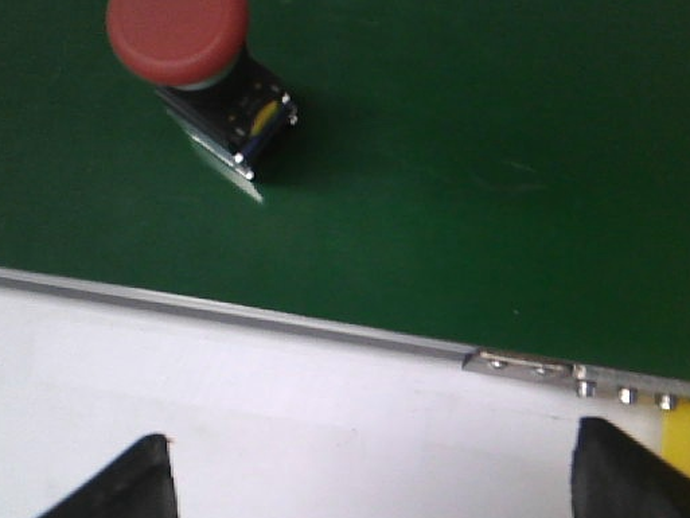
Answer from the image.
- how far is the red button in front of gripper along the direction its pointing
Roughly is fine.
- Roughly 80 mm
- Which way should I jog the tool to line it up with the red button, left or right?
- Left
